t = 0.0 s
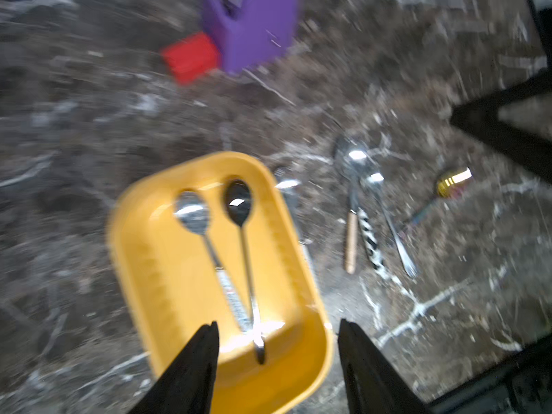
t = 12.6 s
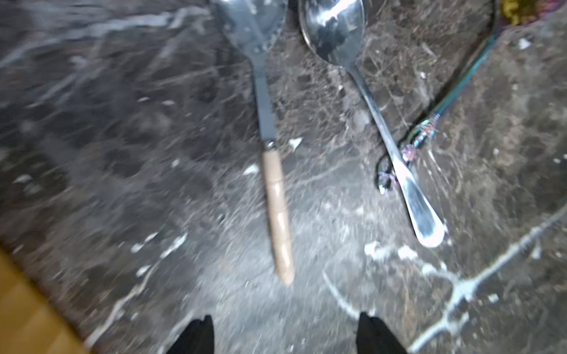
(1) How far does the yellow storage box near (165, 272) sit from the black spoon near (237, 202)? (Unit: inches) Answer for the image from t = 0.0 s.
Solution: Approx. 4.5 inches.
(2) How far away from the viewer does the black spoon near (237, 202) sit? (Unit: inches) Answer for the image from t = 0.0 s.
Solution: Approx. 10.9 inches.
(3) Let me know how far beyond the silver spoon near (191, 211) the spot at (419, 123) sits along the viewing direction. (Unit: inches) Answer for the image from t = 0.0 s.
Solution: Approx. 3.7 inches.
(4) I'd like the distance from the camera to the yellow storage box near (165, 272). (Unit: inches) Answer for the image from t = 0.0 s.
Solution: Approx. 10.8 inches.
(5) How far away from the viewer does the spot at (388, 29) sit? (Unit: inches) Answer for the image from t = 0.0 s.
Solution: Approx. 14.7 inches.
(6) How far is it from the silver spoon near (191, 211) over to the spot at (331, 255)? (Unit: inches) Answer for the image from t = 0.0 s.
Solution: Approx. 7.5 inches.
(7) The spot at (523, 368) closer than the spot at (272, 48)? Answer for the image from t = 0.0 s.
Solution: No.
